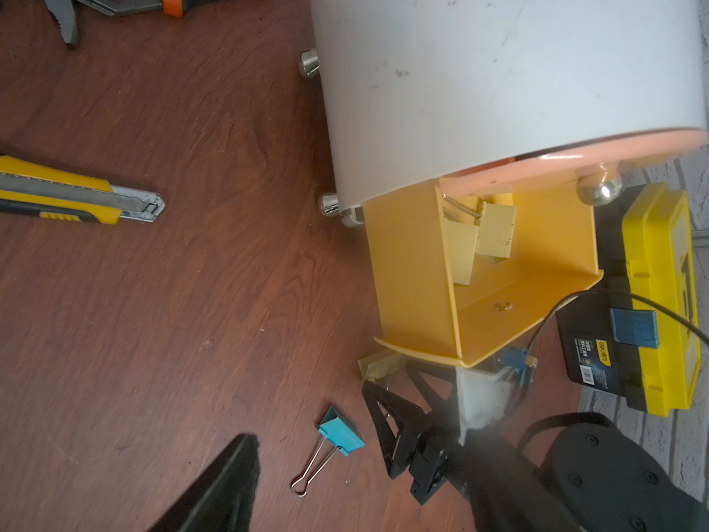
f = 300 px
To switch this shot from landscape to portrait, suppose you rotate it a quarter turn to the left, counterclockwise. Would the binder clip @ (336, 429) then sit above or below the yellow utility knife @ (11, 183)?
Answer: above
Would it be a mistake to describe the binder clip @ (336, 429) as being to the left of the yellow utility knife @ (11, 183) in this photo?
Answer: yes
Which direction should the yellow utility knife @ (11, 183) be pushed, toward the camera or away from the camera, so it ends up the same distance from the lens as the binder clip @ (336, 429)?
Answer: away from the camera
